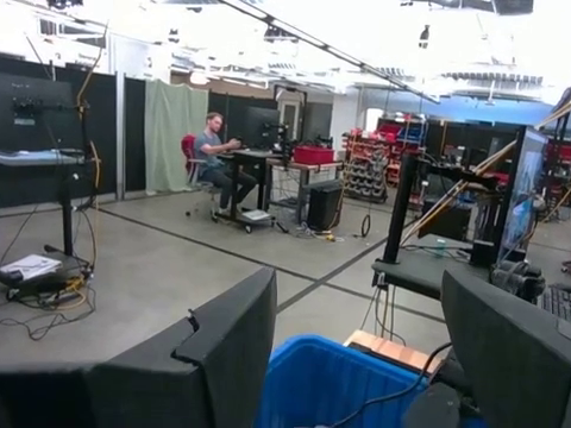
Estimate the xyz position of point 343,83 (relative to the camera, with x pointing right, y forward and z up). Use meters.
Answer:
(0.850, 5.563, 1.897)

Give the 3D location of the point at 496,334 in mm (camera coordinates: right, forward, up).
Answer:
(43, 74, -25)

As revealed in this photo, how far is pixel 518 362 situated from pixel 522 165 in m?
1.354

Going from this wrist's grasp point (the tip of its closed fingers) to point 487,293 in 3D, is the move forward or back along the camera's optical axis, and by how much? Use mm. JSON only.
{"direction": "back", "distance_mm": 25}

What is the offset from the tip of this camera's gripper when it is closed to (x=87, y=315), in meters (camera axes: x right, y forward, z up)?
(-1.330, 2.583, -0.658)

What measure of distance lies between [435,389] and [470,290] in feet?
1.436

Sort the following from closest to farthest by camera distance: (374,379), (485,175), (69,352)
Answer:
(374,379), (485,175), (69,352)

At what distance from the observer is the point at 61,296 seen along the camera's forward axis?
2919mm

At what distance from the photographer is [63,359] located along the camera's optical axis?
2.221 metres

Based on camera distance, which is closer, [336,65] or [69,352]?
[69,352]

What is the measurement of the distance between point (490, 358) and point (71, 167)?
10.783ft

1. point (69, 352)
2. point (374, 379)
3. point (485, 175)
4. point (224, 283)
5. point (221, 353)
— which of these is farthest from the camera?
point (224, 283)

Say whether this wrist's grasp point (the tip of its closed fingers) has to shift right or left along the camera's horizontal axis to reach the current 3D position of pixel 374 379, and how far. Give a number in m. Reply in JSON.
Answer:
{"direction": "right", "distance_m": 0.142}

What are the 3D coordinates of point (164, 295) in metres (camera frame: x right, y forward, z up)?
(-0.907, 3.024, -0.620)

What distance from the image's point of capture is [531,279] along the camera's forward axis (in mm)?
584

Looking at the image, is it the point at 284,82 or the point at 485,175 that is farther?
the point at 284,82

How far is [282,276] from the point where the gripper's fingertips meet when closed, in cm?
349.0

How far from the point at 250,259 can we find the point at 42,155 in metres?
1.879

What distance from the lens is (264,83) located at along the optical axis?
574.7 cm

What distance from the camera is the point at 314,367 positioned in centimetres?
74.4

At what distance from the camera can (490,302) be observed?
0.254ft

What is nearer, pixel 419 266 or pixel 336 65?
pixel 419 266

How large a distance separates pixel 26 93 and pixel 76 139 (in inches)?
16.79

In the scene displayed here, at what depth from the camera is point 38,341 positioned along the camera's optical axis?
237.6 cm

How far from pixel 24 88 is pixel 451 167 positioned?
2.948 m

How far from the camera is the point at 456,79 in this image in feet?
16.973

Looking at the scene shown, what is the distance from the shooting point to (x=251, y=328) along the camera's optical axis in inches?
3.21
